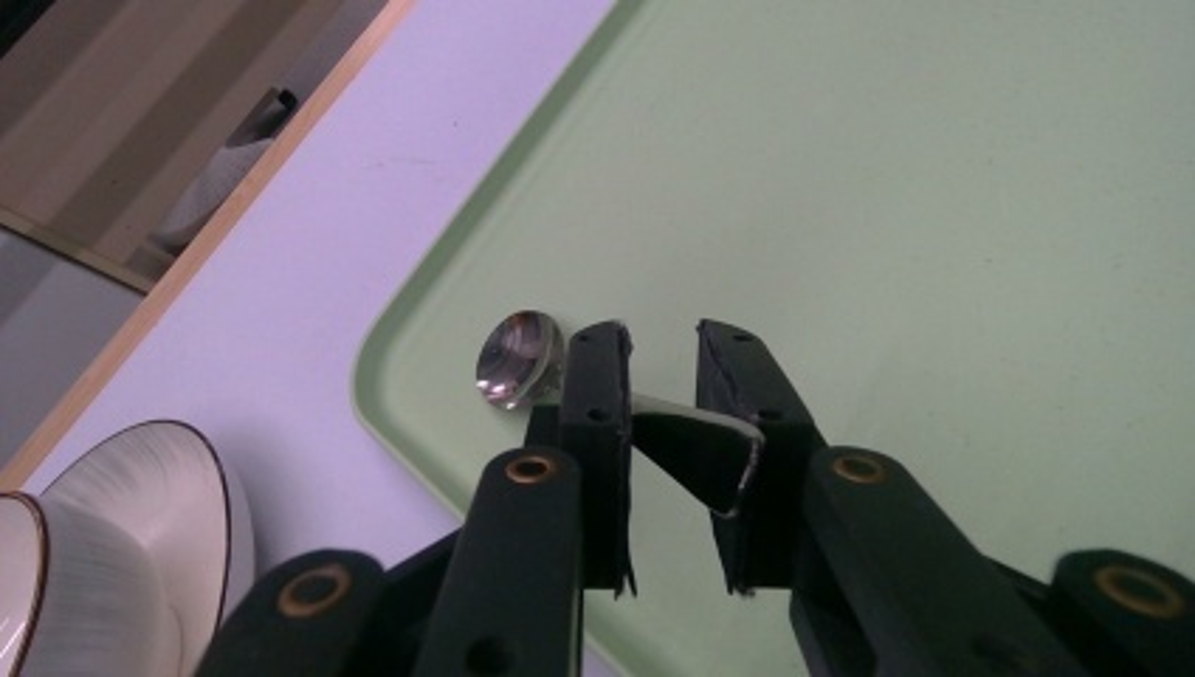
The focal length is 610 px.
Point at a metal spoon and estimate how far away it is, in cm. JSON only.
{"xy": [519, 356], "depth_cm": 20.9}
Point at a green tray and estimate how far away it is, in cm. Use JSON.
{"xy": [903, 212], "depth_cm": 18.1}
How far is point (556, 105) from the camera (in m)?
0.273
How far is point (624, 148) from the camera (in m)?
0.247
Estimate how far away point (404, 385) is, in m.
0.243
